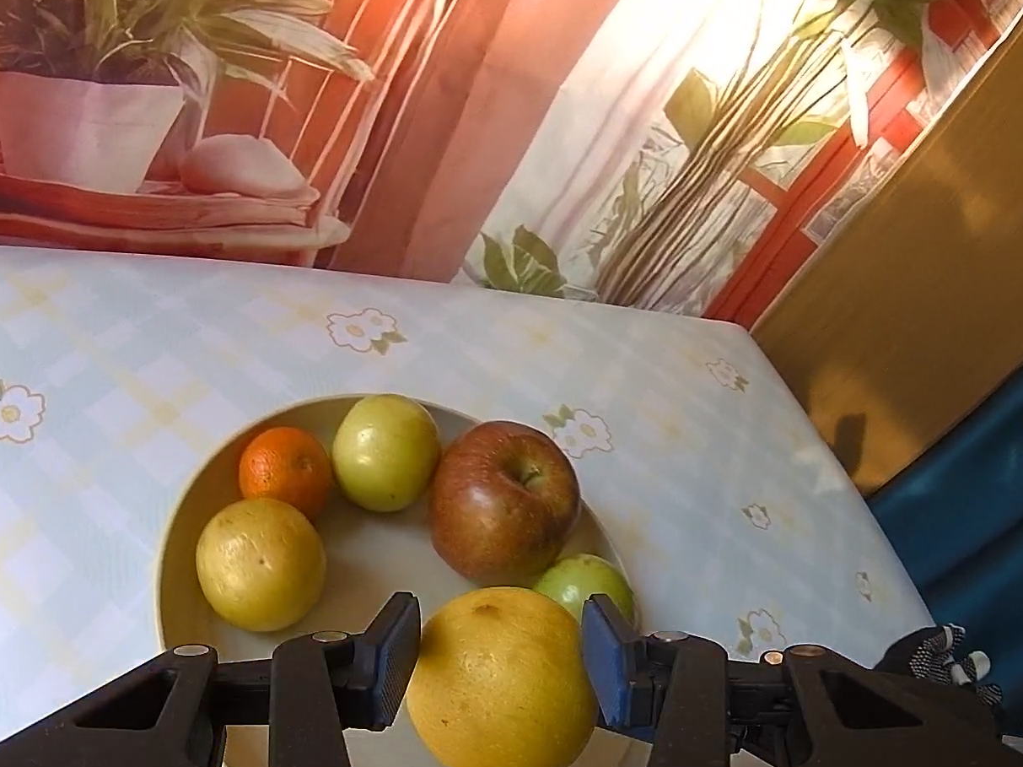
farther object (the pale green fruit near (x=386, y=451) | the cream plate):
the pale green fruit
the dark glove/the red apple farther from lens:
the dark glove
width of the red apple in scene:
58 mm
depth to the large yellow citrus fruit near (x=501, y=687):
145 mm
